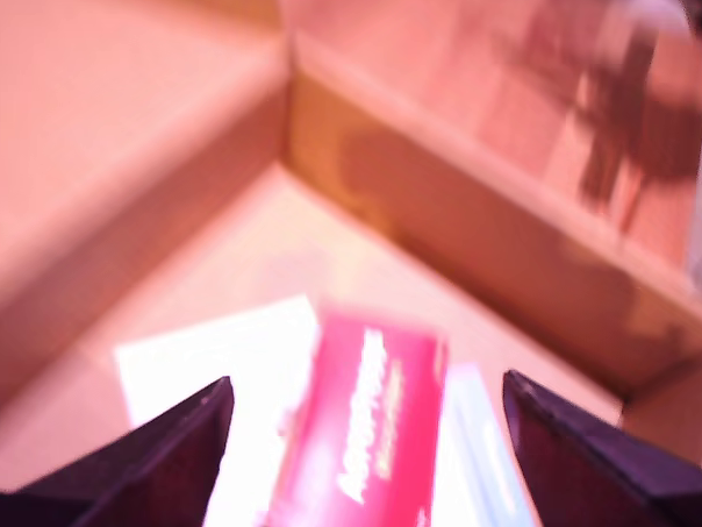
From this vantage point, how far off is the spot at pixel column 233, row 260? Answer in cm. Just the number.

23.7

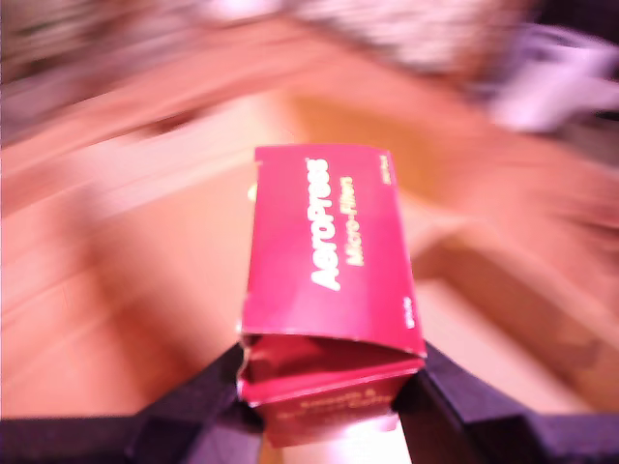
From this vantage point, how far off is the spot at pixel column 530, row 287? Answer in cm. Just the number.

29.9

